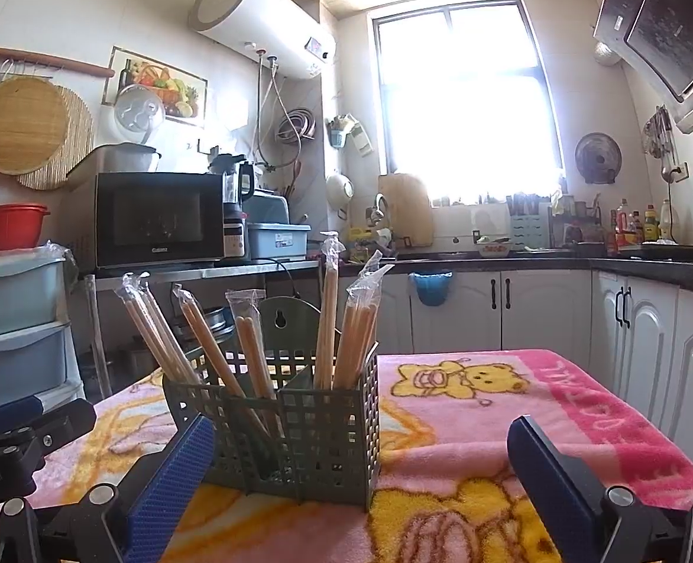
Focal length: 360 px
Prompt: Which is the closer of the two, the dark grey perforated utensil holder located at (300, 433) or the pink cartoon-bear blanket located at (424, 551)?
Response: the pink cartoon-bear blanket

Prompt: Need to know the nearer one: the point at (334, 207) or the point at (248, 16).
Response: the point at (248, 16)

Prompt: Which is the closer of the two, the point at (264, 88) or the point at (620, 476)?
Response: the point at (620, 476)

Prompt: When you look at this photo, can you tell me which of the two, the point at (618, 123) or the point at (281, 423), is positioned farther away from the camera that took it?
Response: the point at (618, 123)

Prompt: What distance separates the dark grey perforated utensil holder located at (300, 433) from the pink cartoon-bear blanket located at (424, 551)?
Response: about 13 centimeters

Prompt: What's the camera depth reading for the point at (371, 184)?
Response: about 224 centimeters

